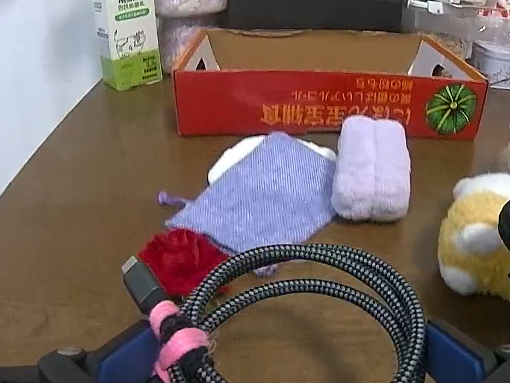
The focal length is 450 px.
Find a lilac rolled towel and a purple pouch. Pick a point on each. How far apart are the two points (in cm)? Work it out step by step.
Lilac rolled towel: pixel (373, 169), depth ≈ 31.2 cm
Purple pouch: pixel (259, 199), depth ≈ 33.9 cm
Offset across the image ≈ 8.5 cm
Depth offset = 33.9 − 31.2 = 2.7 cm
Total distance = √(offset across the image² + depth offset²) = √(8.5² + 2.7²) = 8.9 cm
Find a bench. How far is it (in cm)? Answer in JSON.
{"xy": [54, 248], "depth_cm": 29.9}
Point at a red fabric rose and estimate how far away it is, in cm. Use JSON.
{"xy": [174, 257], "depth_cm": 24.4}
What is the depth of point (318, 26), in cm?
61.4
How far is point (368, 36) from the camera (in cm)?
61.1
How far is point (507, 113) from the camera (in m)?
0.558
